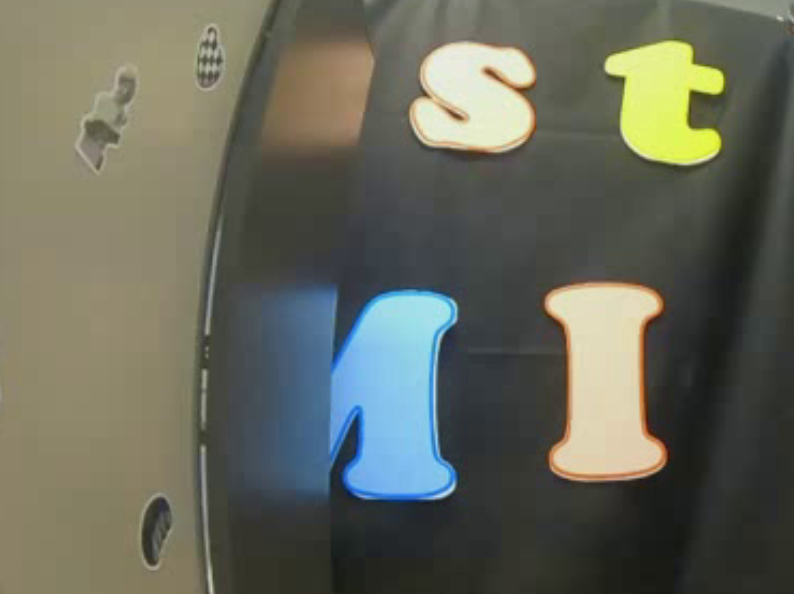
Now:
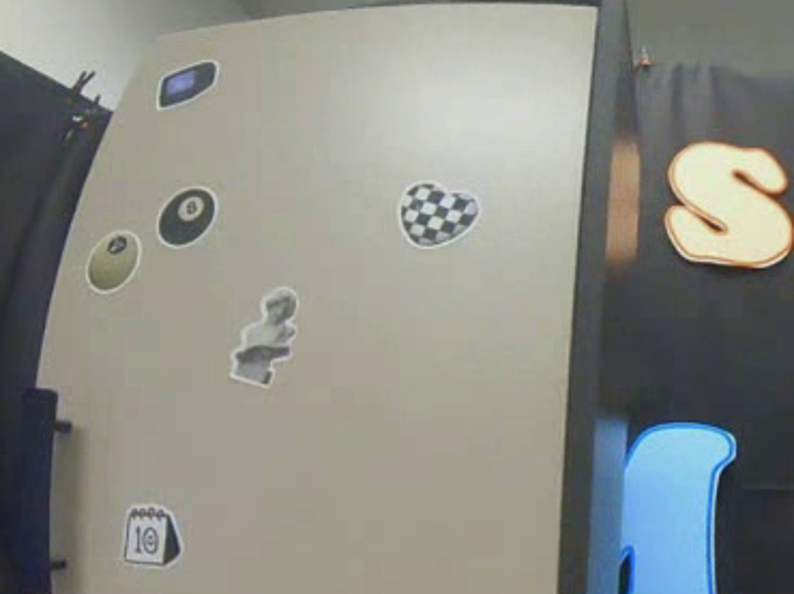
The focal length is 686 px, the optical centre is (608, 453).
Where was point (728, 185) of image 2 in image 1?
[476, 79]
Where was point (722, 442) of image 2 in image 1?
[445, 309]
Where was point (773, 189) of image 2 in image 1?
[520, 84]
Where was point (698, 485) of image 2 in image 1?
[421, 349]
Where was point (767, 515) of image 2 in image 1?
[488, 378]
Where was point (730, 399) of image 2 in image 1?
[456, 270]
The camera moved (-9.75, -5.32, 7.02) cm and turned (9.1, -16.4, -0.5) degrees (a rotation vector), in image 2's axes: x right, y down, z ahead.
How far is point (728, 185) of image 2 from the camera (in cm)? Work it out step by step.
Match in image 1: (476, 79)
Lens distortion: too large to triangulate
Depth by eye ≈ 91.7 cm
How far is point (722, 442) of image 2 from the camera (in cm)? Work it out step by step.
Match in image 1: (445, 309)
Lens distortion: too large to triangulate
Depth by eye ≈ 85.1 cm
